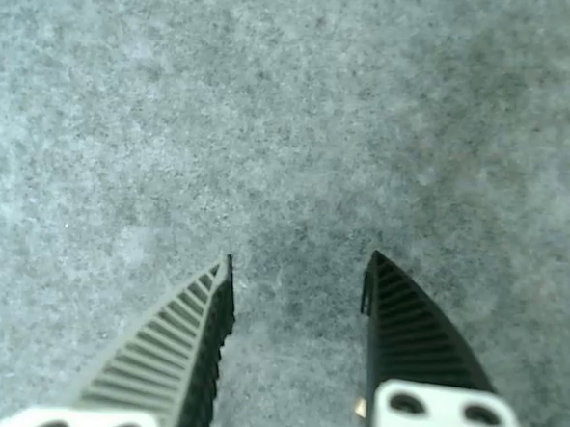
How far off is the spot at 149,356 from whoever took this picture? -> 4 in
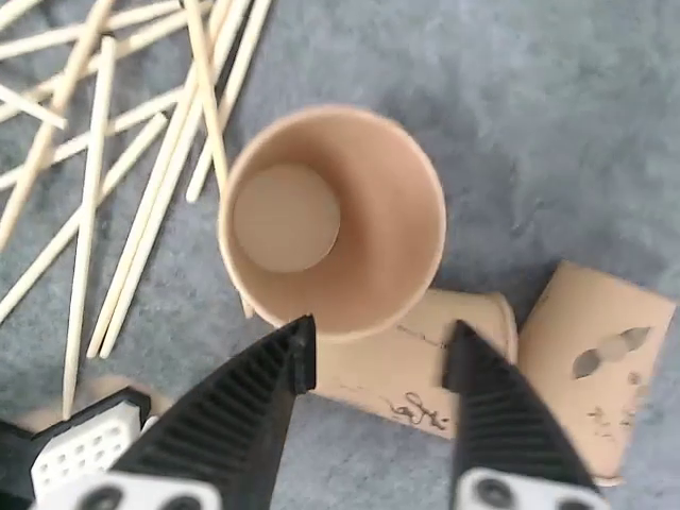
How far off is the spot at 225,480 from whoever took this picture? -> 3 in
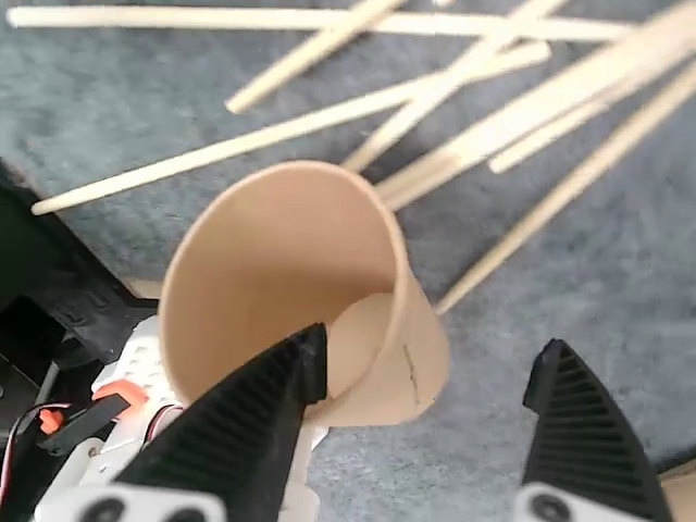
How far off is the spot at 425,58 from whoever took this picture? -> 6 in
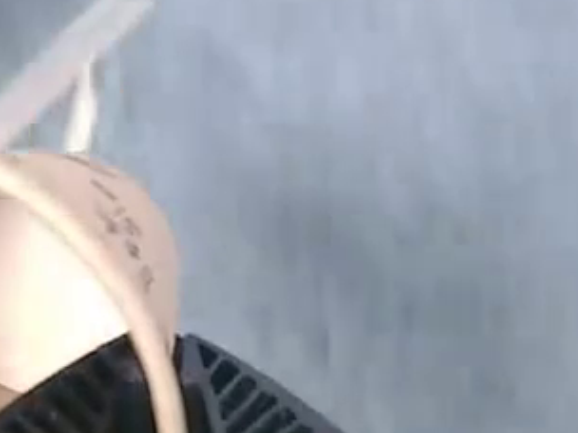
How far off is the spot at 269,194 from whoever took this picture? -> 14 in
